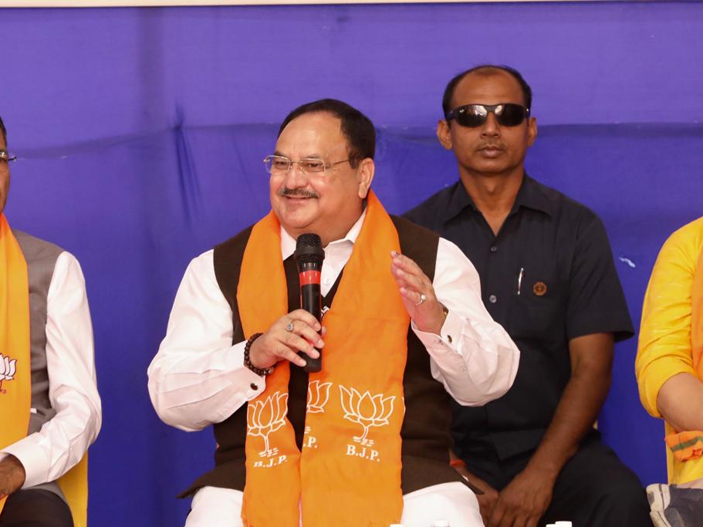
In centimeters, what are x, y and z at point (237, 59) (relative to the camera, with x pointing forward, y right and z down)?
(1009, -51, -91)

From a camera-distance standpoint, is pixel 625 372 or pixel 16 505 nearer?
pixel 16 505

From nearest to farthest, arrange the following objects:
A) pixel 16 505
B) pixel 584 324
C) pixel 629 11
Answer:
pixel 16 505 < pixel 584 324 < pixel 629 11

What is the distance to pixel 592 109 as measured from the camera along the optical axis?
10.1 meters

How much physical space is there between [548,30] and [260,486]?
3.93m

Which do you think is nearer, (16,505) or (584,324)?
(16,505)

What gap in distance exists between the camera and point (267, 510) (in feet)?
21.6

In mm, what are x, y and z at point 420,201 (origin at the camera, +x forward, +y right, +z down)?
(10207, 309, -281)

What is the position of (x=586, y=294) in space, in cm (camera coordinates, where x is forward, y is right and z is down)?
(858, 89, 12)

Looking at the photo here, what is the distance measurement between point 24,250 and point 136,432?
2.39 meters

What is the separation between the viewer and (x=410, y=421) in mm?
7043

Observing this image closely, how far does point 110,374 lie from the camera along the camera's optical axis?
10.0m

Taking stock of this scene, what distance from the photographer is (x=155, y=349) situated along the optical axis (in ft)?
32.9

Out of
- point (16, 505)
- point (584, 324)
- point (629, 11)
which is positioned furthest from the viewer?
point (629, 11)

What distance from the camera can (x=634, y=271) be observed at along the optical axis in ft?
33.1

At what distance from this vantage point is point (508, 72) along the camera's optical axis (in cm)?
913

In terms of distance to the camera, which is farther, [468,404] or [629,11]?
[629,11]

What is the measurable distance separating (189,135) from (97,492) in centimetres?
163

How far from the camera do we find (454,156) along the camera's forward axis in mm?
10277

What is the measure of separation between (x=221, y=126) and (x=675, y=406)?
364cm

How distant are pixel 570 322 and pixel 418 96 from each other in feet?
6.12

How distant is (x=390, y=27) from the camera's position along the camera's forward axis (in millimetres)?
10069

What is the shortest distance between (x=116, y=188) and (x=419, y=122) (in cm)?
138
